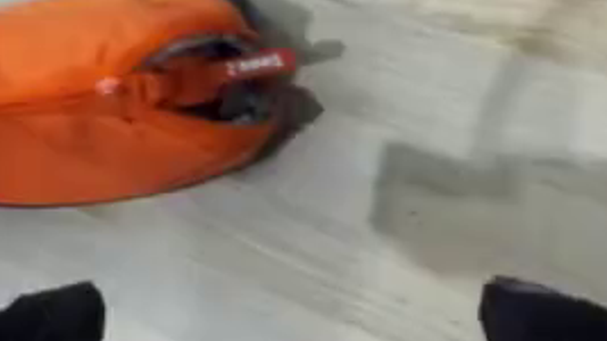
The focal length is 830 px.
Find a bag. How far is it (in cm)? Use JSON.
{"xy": [42, 119], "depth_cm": 31.2}
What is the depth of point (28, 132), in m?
0.32
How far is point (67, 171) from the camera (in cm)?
34.1
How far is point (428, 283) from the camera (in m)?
0.35
